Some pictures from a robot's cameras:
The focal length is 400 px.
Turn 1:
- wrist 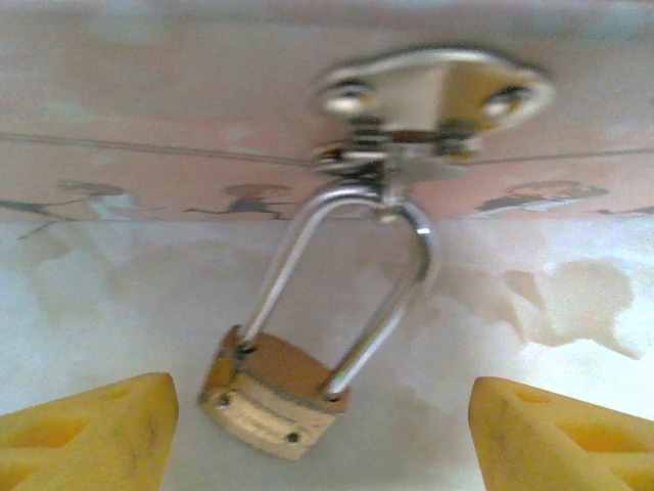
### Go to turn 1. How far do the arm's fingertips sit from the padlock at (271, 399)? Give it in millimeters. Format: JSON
{"result_mm": 14}

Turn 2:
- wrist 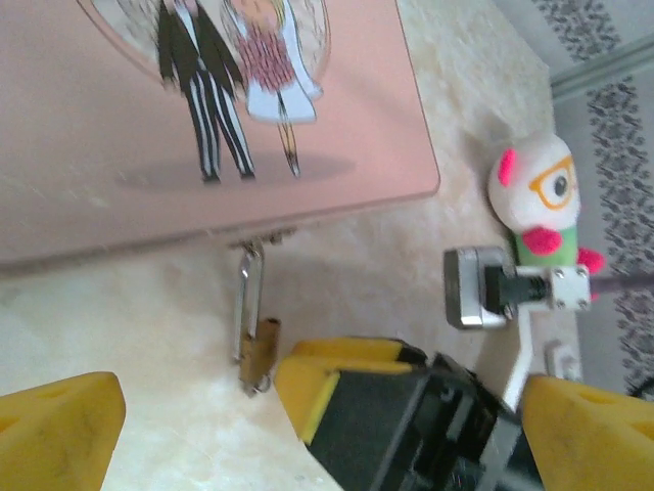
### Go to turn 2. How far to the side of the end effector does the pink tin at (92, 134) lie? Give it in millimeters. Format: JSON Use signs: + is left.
{"left_mm": 66}

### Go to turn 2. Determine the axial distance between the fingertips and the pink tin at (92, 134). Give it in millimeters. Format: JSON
{"result_mm": 46}

